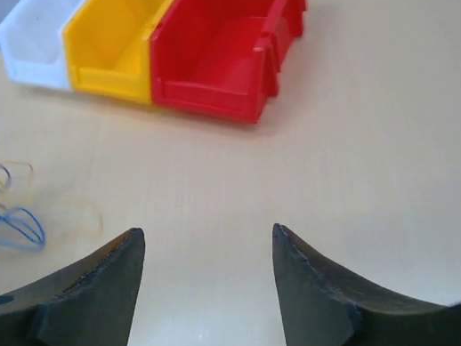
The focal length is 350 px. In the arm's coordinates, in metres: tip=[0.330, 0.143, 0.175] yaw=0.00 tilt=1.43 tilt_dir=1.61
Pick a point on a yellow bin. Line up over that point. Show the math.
Yellow bin: pixel (108, 32)
Going straight down, the gripper lands at: (271, 311)
Offset right in the picture: about -0.166 m
Offset up in the picture: about 0.339 m
Picture right, in the arm's axes = (cos(yaw), sin(yaw)) = (cos(0.00), sin(0.00)) = (1.000, 0.000)
Picture up, in the arm's axes = (-sin(yaw), cos(yaw)) = (0.000, 1.000)
Move = offset right * picture right + offset up * picture up = -0.166 * (1.000, 0.000) + 0.339 * (0.000, 1.000) = (-0.166, 0.339) m
Goal = tip + move = (0.330, 0.143) + (-0.166, 0.339) = (0.164, 0.482) m
Distance to move = sqrt((-0.166)^2 + 0.339^2) = 0.377 m
Lined up already (within 0.02 m)? 0.377 >= 0.02, so no
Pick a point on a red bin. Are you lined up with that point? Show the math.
Red bin: pixel (221, 43)
Going straight down, the gripper lands at: (271, 311)
Offset right in the picture: about -0.029 m
Offset up in the picture: about 0.310 m
Picture right, in the arm's axes = (cos(yaw), sin(yaw)) = (cos(0.00), sin(0.00)) = (1.000, 0.000)
Picture up, in the arm's axes = (-sin(yaw), cos(yaw)) = (0.000, 1.000)
Move = offset right * picture right + offset up * picture up = -0.029 * (1.000, 0.000) + 0.310 * (0.000, 1.000) = (-0.029, 0.310) m
Goal = tip + move = (0.330, 0.143) + (-0.029, 0.310) = (0.301, 0.453) m
Distance to move = sqrt((-0.029)^2 + 0.310^2) = 0.311 m
Lined up (within 0.02 m)? 0.311 >= 0.02, so no
